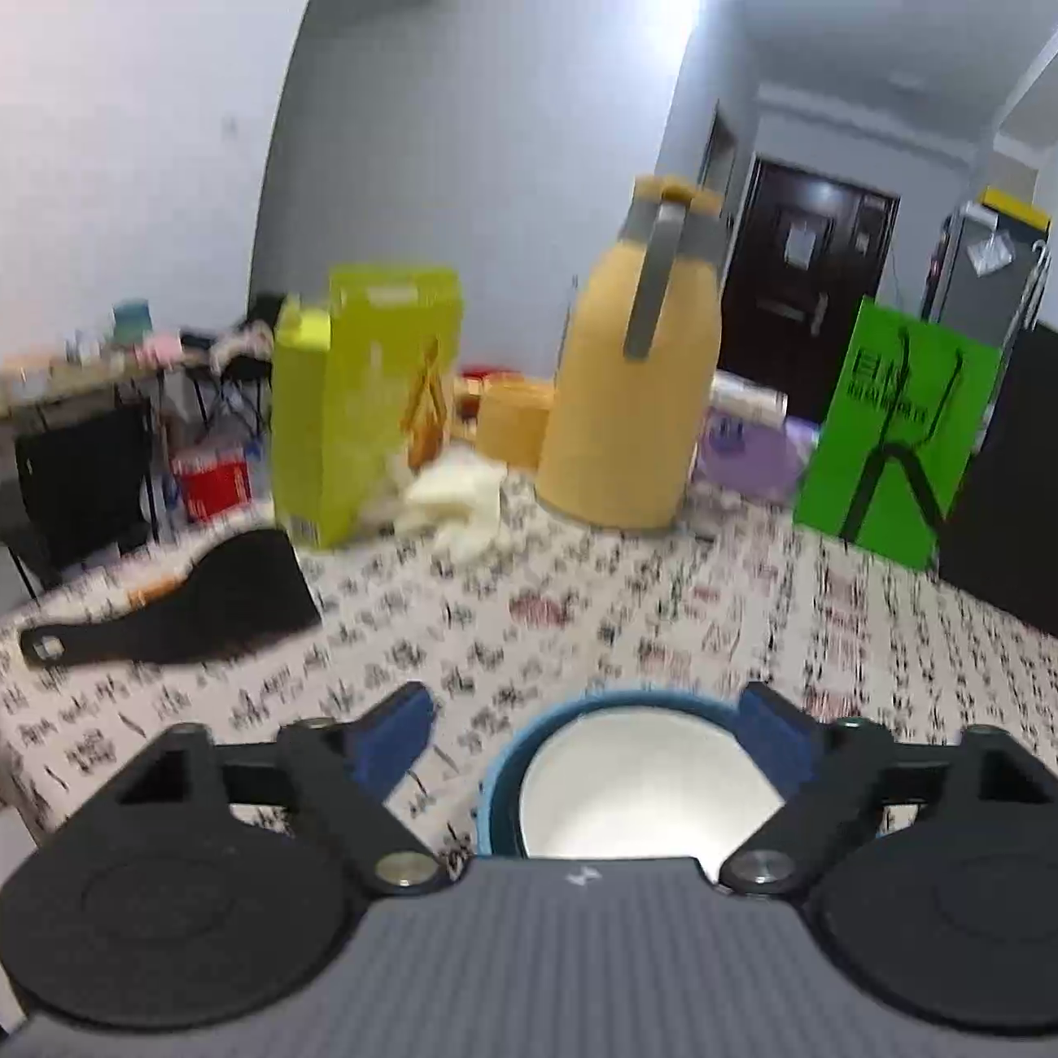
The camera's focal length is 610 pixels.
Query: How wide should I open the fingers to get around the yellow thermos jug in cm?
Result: 13.9 cm
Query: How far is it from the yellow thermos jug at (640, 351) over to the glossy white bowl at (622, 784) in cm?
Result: 35.4 cm
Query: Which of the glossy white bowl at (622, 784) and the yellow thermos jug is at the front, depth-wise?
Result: the glossy white bowl
